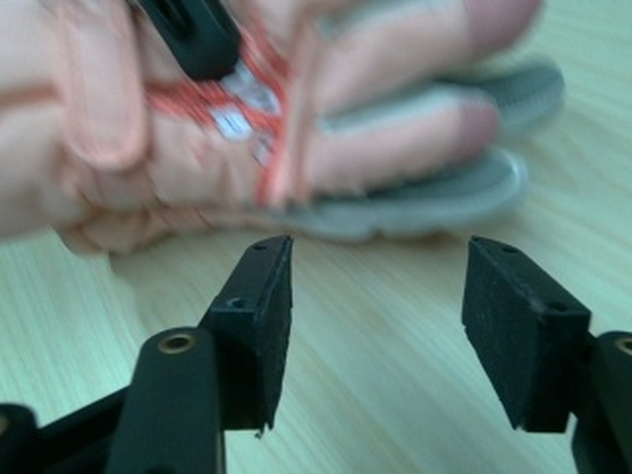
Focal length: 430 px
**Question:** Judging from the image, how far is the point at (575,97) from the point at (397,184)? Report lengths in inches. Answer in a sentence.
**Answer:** The distance of the point at (575,97) from the point at (397,184) is about 5.0 in.

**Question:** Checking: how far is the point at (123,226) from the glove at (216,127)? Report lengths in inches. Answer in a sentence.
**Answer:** The direct distance between the point at (123,226) and the glove at (216,127) works out to 2.6 in.

